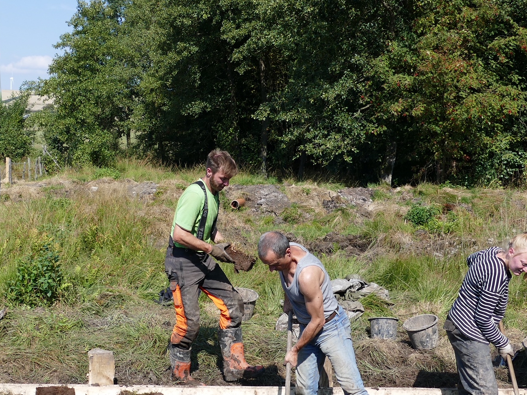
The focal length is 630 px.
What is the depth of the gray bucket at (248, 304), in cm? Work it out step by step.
Edges: (240, 287), (247, 320)
Physical size ≈ 36.9 cm
Size in pixels = √((247 - 240)² + (320 - 287)²) = 34 px
Depth = focal length × physical size / size in pixels = 630 × 36.9 / 34 = 683.7 cm
